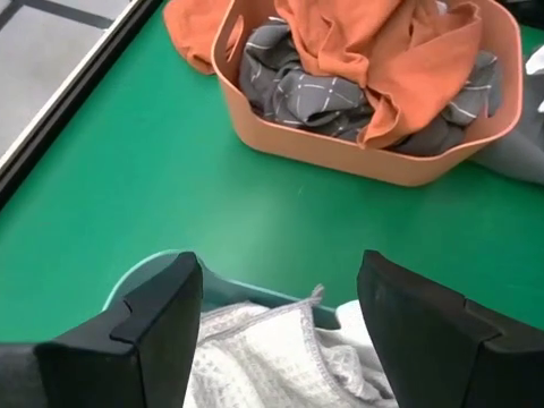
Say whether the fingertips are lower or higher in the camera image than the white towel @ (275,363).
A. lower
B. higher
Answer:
B
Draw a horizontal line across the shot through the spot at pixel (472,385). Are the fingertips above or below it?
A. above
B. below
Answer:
A
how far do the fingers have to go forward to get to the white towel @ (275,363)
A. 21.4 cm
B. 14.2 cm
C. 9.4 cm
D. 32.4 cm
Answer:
C
